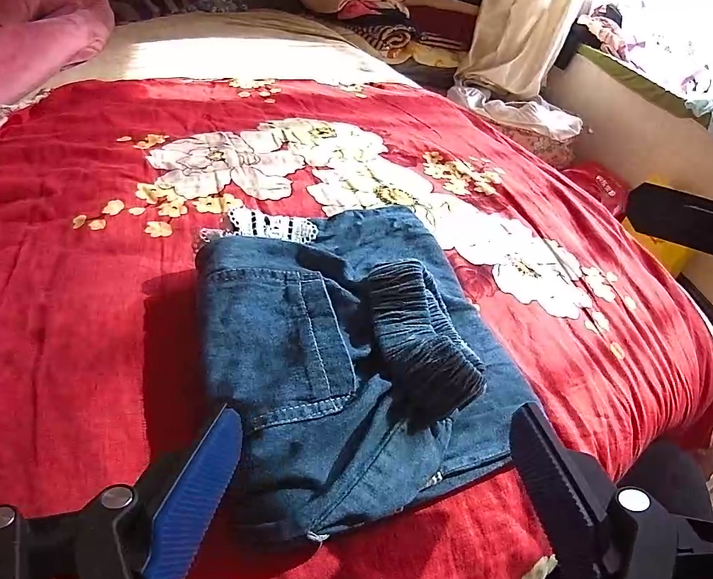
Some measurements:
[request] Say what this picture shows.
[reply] A folded blue denim garment lies on a red floral bed cover, with the two jaws of a gripper reaching in from the bottom of the picture.
[request] Guess how far the blue denim pants located at (x=346, y=361) is from the lens. Report lengths in cm. Tell me briefly.
[reply] It's about 20.1 centimetres away.
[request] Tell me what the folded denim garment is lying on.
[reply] The folded denim garment is lying on a red fabric cover with a floral pattern.
[request] Depth reading at the point located at (x=424, y=339) in cm? Tell me briefly.
[reply] I'd say 21.3 centimetres.
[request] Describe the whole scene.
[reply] A sunlit bed is spread with a red cover decorated with large cream flowers and small yellow ones, and a folded piece of blue denim clothing rests on it between two gripper jaws. Behind it are a pale sheet, some pink fabric and piles of folded cloth. On the right, a light-coloured curtain hangs near a bright window ledge, with red and yellow items beside the bed.
[request] Could you work out the distance between the spot at pixel (x=625, y=144) and the blue denim pants located at (x=346, y=361) in cm? Tell me briefly.
[reply] About 182.0 centimetres apart.
[request] Estimate the true distance between the red floral quilt located at (x=20, y=311) and the point located at (x=424, y=339). Report lengths in cm. Tell me briefly.
[reply] About 26.7 centimetres.
